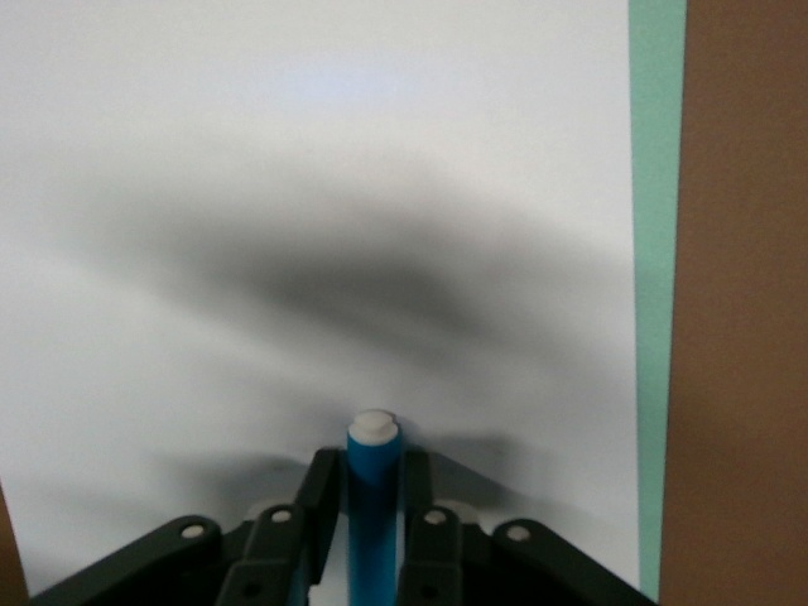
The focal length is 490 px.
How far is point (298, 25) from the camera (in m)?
0.136
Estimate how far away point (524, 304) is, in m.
0.151
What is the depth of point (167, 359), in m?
0.155
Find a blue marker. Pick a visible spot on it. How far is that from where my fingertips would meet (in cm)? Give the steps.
Where the fingertips would meet: at (374, 483), depth ≈ 16.4 cm
Blue marker: at (374, 436), depth ≈ 14.4 cm
Ahead = object depth - fingertip depth = 14.4 - 16.4 = -2.0 cm
Right of the fingertips ≈ 0.1 cm
Down from the fingertips ≈ -2.1 cm
Total distance = sqrt(ahead^2 + right^2 + down^2) = sqrt((-2.0)^2 + 0.1^2 + (-2.1)^2) = 2.9 cm
